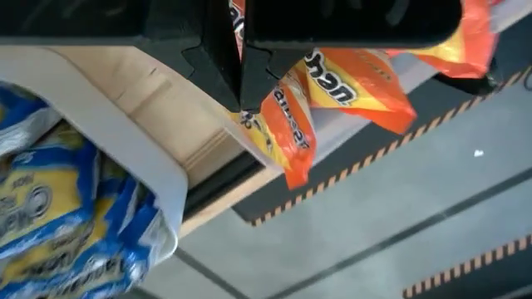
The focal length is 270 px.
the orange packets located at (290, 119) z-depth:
0.136 m
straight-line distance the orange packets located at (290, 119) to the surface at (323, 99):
0.022 m
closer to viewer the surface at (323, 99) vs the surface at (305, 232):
The surface at (323, 99)
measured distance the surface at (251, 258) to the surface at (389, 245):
0.818 m
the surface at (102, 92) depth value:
0.239 m
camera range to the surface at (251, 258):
1.609 m
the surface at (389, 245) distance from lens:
1.560 m
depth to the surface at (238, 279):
1.705 m
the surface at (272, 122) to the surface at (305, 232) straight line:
1.474 m
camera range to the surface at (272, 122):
0.135 m
